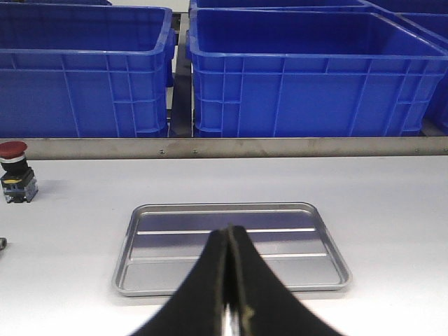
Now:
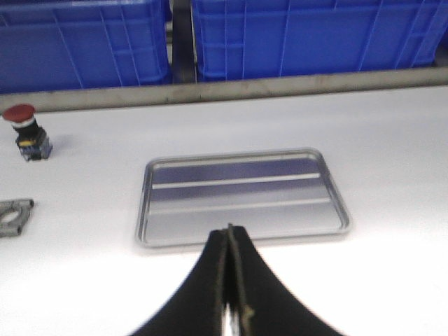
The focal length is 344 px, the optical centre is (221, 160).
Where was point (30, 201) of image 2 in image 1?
[2, 240]
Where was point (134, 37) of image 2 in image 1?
[135, 90]
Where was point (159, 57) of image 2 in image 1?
[158, 110]
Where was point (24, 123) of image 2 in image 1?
[14, 159]
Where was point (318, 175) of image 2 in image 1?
[314, 229]
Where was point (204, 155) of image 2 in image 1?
[194, 204]
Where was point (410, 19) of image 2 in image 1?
[397, 89]
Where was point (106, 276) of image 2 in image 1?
[74, 325]
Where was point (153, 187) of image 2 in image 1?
[138, 233]
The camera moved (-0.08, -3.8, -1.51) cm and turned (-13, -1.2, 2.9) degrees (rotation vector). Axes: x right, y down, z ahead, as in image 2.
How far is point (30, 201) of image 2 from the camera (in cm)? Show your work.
Match in image 1: (2, 240)
Lens distortion: small
Corrected for the turn = (2, 240) rotated by (13, 1.2, -2.9) degrees = (20, 170)
Disparity in y = 170 - 201 = -31 px
Pixels from centre = 170 - 160 = 10 px
Depth = (focal length × move down - pixels from centre × move ahead) / disparity = (344 × (-3.8) - 10 × (-1.51)) / (-31) = (-1307.2 - (-15.1)) / (-31) = -1292.1 / (-31) = 41.7 cm
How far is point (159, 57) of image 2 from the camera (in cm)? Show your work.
Match in image 1: (158, 110)
Lens distortion: small
Corrected for the turn = (158, 110) rotated by (13, 1.2, -2.9) degrees = (157, 30)
Disparity in y = 30 - 57 = -27 px
Pixels from centre = 30 - 160 = -130 px
Depth = (focal length × move down - pixels from centre × move ahead) / disparity = (344 × (-3.8) - (-130) × (-1.51)) / (-27) = (-1307.2 - 196.3) / (-27) = -1503.5 / (-27) = 55.7 cm
